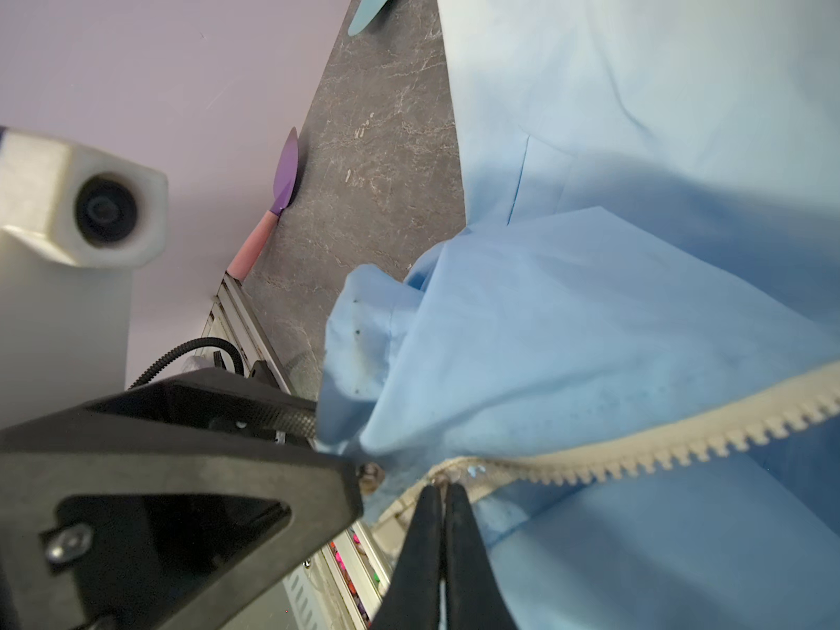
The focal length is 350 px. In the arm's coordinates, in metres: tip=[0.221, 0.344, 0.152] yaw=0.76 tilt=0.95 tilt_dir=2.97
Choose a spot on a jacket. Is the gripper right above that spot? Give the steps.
Jacket: pixel (695, 136)
Where the gripper would land: (469, 494)
Error right in the image ~ 0.069 m
Error up in the image ~ 0.122 m
Image right, in the arm's axes = (cos(yaw), sin(yaw)) = (cos(0.76), sin(0.76)) = (0.725, 0.689)
Image up, in the arm's axes = (-sin(yaw), cos(yaw)) = (-0.689, 0.725)
Move = error right * image right + error up * image up = 0.069 * (0.725, 0.689) + 0.122 * (-0.689, 0.725) = (-0.034, 0.136) m
Target = tip + move = (0.221, 0.344) + (-0.034, 0.136) = (0.187, 0.480) m
Distance to move = sqrt((-0.034)**2 + 0.136**2) = 0.140 m
Lined up (within 0.02 m)? 0.140 >= 0.02, so no
